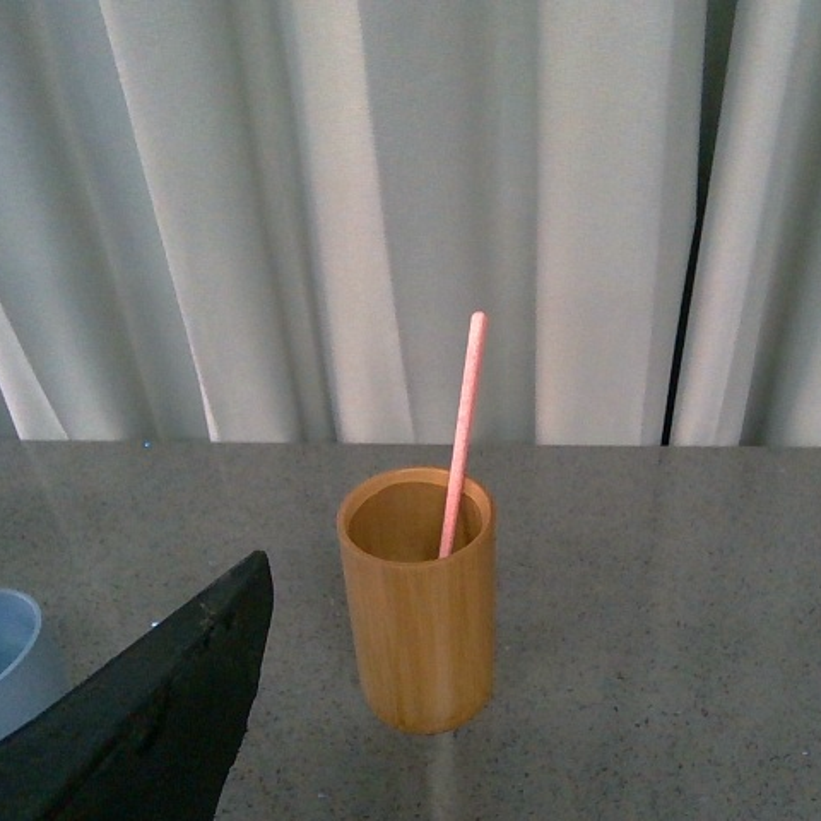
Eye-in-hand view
Q1. which direction should the robot hand go, and how much, to face the blue cup @ (16, 666) straight on
In centimetres, please. Say it as you would aloud.
A1. Left: twenty-one centimetres; down: seventeen centimetres

Q2. What distance is the pinkish chopstick @ (476, 337) from the camera at in centimetres? Say it as you would aloud.
A2. Thirty-six centimetres

Q3. What is the remaining forward travel for the fingers to reach the blue cup @ (16, 666) in centimetres? Say it as you would aloud.
A3. Thirteen centimetres

Q4. Operator check: the pinkish chopstick @ (476, 337) left or right of TCP?
A4. Left

